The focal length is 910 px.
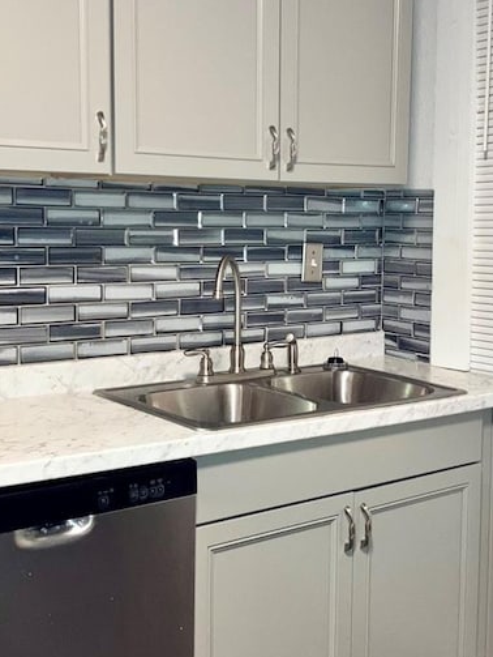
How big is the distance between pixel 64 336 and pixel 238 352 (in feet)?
1.62

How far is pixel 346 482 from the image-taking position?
219 cm

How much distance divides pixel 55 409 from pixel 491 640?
4.53 ft

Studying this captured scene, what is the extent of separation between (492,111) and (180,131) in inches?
38.9

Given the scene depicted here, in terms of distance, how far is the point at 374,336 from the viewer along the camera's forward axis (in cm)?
303

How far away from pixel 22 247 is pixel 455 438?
1.22 meters

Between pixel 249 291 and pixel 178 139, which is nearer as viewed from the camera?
pixel 178 139

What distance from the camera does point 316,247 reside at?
113 inches

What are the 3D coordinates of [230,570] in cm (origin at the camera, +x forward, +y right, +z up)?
(202, -3, -53)

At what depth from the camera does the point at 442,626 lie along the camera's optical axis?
2443mm

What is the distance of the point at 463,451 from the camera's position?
2.44 meters

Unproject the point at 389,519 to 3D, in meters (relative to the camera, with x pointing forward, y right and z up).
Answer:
(2.29, 0.36, -0.48)

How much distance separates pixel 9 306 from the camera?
231 cm

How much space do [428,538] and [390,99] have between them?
1223 mm

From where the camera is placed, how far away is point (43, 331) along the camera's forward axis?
236 cm

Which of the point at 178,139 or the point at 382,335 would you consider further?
the point at 382,335

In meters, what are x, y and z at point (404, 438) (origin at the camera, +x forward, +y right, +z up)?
(2.30, 0.40, -0.28)

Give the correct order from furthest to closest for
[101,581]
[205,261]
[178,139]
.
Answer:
[205,261] > [178,139] > [101,581]

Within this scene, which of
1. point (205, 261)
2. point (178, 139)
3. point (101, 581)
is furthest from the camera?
point (205, 261)

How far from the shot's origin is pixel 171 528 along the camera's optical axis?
74.8 inches

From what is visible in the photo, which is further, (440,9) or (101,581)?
(440,9)

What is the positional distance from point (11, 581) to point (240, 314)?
1084 mm

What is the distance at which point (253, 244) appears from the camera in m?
2.73
